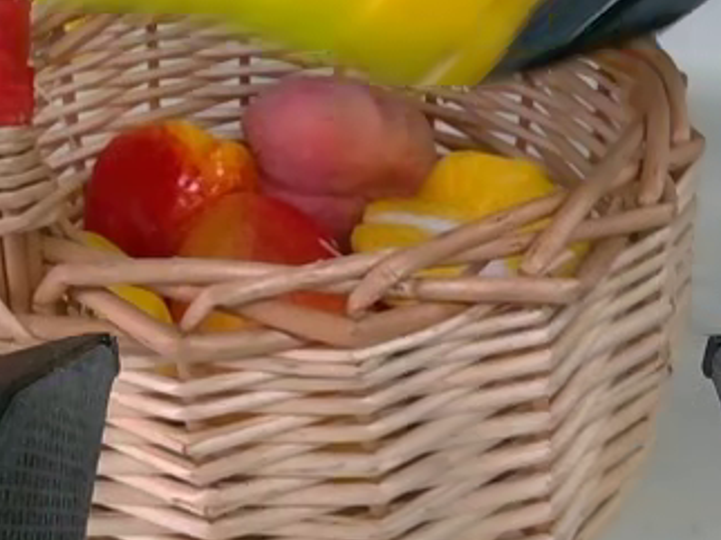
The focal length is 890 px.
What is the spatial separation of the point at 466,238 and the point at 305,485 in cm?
5.5

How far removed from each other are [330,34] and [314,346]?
0.051 meters

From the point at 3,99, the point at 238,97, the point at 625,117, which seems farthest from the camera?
the point at 238,97

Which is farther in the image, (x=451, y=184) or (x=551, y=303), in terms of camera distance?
(x=451, y=184)

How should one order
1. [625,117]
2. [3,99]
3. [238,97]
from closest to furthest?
1. [3,99]
2. [625,117]
3. [238,97]

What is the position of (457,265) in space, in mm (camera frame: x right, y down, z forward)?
(17, -1, 153)

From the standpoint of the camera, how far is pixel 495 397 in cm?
16.6

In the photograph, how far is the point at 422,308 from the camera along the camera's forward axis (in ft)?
0.493

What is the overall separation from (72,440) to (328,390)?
0.069 metres

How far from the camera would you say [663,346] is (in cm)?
20.1

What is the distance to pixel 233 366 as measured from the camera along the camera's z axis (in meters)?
0.148

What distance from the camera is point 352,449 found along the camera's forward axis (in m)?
0.163

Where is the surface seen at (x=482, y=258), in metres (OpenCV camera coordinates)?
(0.021, -0.002, 0.153)

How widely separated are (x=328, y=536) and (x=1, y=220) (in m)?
0.085

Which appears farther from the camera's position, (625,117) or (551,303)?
(625,117)

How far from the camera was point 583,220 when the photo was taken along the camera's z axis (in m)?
0.161

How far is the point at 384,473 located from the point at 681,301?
0.285 ft

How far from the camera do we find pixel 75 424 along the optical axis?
0.295ft

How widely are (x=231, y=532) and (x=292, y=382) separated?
38 mm

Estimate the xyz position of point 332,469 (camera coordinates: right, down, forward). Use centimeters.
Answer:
(-0.5, 3.7, 16.2)

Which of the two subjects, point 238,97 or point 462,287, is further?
point 238,97

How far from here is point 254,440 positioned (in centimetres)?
15.6

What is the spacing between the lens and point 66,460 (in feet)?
0.281
